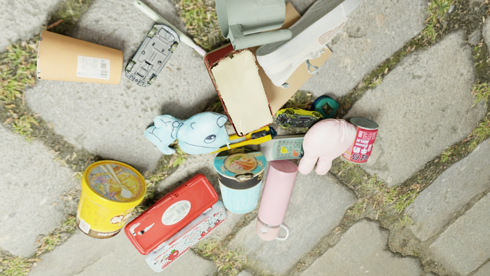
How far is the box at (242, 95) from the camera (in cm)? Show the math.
Edges: (223, 45), (259, 129)
True size ≈ 17.0 cm
Size in pixels = √((259 − 223)² + (129 − 45)²) = 91 px
Focal length ≈ 350 px
Distance from the camera = focal length × true size / size in pixels = 350 × 17.0 / 91 = 65.4 cm
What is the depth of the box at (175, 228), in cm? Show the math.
Edges: (138, 251), (215, 191)
True size ≈ 21.0 cm
Size in pixels = √((215 − 138)² + (251 − 191)²) = 98 px
Distance from the camera = focal length × true size / size in pixels = 350 × 21.0 / 98 = 75.0 cm
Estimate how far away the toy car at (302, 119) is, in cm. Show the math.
Edges: (275, 117), (323, 118)
True size ≈ 10.3 cm
Size in pixels = √((323 − 275)² + (118 − 117)²) = 48 px
Distance from the camera = focal length × true size / size in pixels = 350 × 10.3 / 48 = 75.1 cm
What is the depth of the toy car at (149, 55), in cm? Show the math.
Edges: (170, 27), (133, 82)
True size ≈ 11.6 cm
Size in pixels = √((170 − 133)² + (82 − 27)²) = 66 px
Distance from the camera = focal length × true size / size in pixels = 350 × 11.6 / 66 = 61.5 cm
